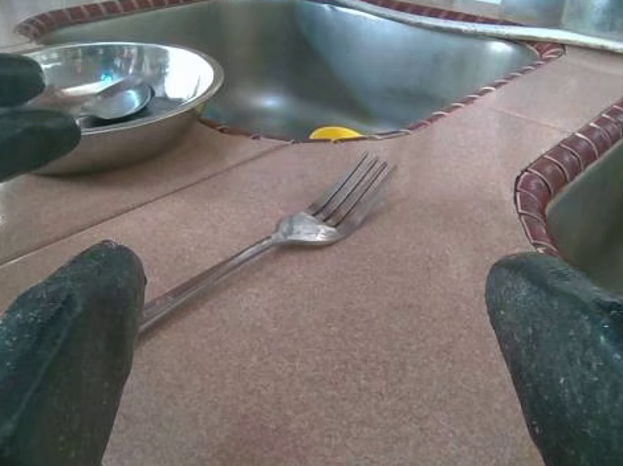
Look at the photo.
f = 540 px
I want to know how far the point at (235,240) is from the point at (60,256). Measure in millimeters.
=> 67 mm
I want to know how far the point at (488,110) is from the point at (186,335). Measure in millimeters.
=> 242 mm
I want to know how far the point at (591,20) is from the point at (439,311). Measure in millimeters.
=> 349 mm
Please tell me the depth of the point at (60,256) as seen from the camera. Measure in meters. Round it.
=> 0.20 m
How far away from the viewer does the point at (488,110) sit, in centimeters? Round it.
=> 33 cm
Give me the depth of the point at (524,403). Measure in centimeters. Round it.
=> 9 cm
